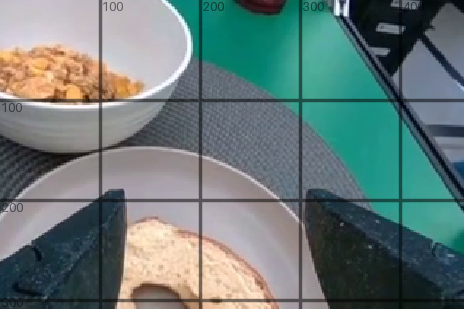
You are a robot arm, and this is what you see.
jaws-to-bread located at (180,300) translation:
left: 0 inches, down: 4 inches and forward: 3 inches
